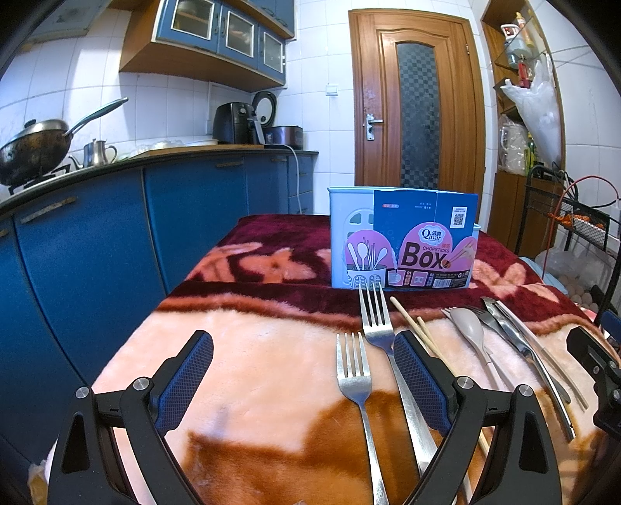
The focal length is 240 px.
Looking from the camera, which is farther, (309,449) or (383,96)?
(383,96)

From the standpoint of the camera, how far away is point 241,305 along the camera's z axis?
0.773ft

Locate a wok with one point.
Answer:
(33, 149)

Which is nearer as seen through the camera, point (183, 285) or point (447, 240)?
point (447, 240)

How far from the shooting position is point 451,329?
184 mm

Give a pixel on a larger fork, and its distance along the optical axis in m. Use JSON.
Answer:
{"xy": [378, 330], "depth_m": 0.190}

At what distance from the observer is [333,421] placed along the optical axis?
12.2cm

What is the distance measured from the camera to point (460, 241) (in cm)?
22.2

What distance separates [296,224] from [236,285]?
249mm

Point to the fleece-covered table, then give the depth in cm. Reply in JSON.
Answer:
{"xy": [252, 349], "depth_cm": 18.0}

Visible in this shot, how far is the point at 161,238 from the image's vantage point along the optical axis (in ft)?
1.97

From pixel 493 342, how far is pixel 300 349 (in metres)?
0.18

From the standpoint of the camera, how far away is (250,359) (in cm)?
17.0

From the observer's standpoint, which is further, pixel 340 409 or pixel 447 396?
pixel 340 409

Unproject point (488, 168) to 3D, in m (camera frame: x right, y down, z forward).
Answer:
(1.150, -0.613, 1.085)

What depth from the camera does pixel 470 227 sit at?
0.22 m

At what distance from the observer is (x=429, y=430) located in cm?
10.5

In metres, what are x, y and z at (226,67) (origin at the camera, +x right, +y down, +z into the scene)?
(-0.425, -1.073, 0.915)

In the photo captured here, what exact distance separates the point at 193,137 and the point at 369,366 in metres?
1.44

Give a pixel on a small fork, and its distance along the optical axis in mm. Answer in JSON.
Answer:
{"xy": [355, 382], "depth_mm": 148}

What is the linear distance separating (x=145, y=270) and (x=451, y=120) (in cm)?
170.6
